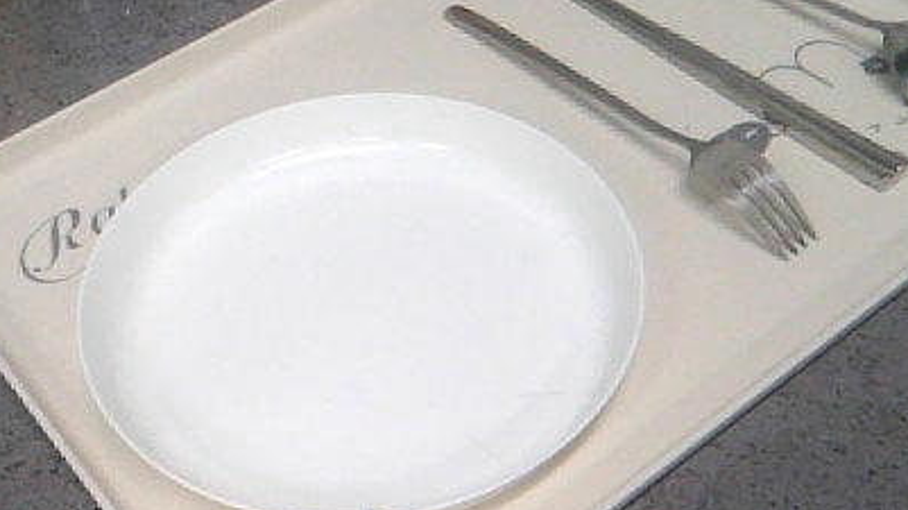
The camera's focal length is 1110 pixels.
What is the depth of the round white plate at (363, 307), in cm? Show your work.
True size ≈ 18.3 cm
Edge pixels: (80, 336), (641, 280)
Apparent size = √((641 - 80)² + (336 - 280)²) = 564 px
Distance from the camera = focal length · true size / apparent size = 1110 · 18.3 / 564 = 36.0 cm
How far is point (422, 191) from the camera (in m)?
0.411
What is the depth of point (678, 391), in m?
0.350
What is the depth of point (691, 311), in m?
0.369
